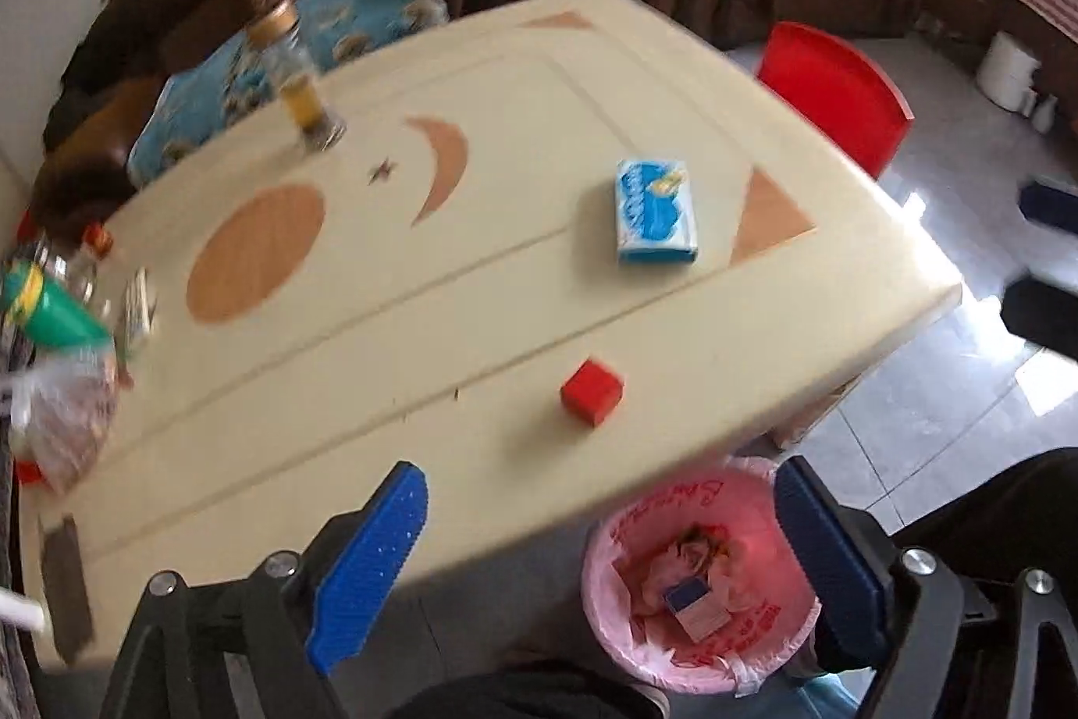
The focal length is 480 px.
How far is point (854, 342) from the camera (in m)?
0.341
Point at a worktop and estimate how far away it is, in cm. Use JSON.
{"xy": [488, 274], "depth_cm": 38.3}
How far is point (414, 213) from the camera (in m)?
0.423
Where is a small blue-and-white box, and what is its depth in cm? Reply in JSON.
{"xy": [695, 606], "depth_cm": 55.6}
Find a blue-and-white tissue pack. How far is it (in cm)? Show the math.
Position in the image: (656, 213)
Edge pixels: (616, 212), (693, 210)
Span in pixels = √((693 - 616)² + (212 - 210)²) = 77 px
Physical span ≈ 6.3 cm
Depth = focal length × physical span / span in pixels = 480 × 6.3 / 77 = 39.3 cm
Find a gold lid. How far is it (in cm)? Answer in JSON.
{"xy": [272, 25], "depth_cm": 33.5}
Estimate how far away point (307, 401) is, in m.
0.331
